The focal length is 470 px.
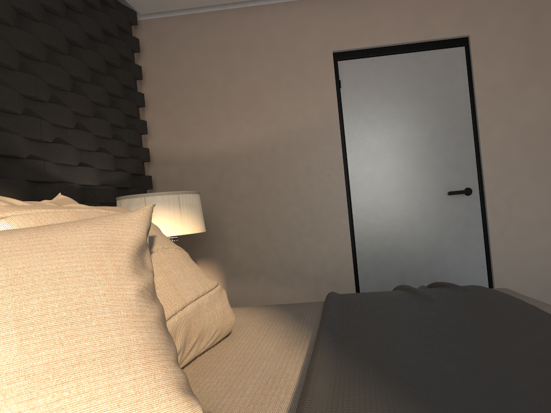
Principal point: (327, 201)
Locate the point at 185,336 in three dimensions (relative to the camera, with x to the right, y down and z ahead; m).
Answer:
(-0.30, 0.29, 1.00)

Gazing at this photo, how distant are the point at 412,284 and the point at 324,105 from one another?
1.48 metres

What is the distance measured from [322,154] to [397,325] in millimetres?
2404

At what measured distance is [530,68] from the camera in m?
3.39

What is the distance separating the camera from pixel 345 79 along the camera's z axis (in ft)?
11.6

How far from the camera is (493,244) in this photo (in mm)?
3408

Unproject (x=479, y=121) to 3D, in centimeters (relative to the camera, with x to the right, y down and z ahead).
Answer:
(110, -58, 342)

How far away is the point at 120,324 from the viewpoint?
678 mm

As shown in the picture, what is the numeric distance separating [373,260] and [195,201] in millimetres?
1500

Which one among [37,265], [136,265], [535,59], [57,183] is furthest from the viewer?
[535,59]

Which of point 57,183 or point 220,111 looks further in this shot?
point 220,111

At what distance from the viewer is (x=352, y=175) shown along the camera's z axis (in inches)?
139

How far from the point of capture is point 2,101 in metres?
1.99

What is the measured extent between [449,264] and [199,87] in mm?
2282

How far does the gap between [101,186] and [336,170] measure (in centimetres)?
157

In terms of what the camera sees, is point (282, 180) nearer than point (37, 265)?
No

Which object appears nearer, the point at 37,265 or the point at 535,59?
the point at 37,265

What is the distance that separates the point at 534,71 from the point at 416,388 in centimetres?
318

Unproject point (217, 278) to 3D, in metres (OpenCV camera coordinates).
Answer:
(-0.82, 0.57, 3.55)

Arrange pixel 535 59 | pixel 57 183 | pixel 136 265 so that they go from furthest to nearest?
1. pixel 535 59
2. pixel 57 183
3. pixel 136 265

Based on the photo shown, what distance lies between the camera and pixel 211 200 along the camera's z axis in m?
3.56

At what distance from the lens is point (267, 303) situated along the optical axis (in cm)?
352

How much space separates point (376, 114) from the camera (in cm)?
352
